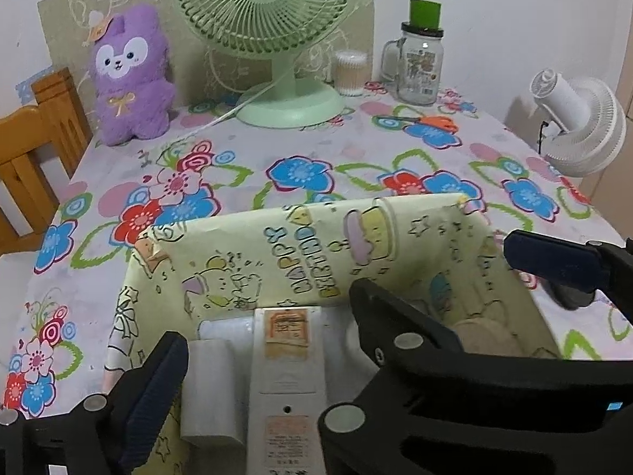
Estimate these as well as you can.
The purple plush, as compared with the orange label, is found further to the left in the image.
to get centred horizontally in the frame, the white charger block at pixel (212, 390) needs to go right.
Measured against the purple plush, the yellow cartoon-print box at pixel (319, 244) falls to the right in the image.
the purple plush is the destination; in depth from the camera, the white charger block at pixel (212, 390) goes farther
